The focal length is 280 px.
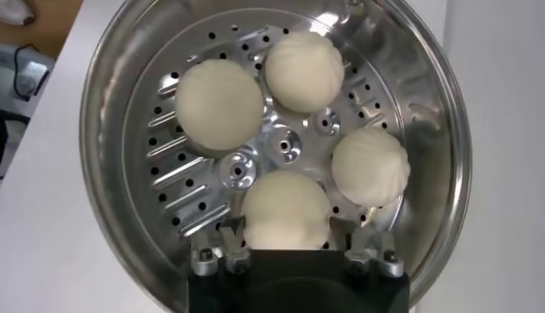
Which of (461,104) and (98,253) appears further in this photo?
(98,253)

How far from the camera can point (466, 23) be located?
0.534 m

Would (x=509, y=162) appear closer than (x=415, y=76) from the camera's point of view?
No

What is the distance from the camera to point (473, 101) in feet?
1.634

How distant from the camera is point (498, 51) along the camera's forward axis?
20.18 inches

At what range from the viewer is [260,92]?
0.249m

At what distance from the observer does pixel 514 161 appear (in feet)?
1.733

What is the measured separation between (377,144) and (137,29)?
8.41 inches

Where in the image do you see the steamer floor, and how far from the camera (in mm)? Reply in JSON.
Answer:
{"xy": [179, 175], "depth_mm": 240}

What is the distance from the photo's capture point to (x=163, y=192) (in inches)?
9.23

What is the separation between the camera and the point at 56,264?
328 millimetres

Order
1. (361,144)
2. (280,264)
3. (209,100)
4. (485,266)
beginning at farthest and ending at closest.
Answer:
(485,266)
(361,144)
(209,100)
(280,264)

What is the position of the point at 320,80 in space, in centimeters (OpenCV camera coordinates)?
(4.1, -7.1, 25.4)

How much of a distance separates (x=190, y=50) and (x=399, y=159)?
0.218 meters

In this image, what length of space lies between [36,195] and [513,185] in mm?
774

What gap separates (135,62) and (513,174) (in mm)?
655

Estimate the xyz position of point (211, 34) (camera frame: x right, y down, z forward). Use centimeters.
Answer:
(-6.2, -12.0, 27.0)

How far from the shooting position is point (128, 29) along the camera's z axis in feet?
0.605
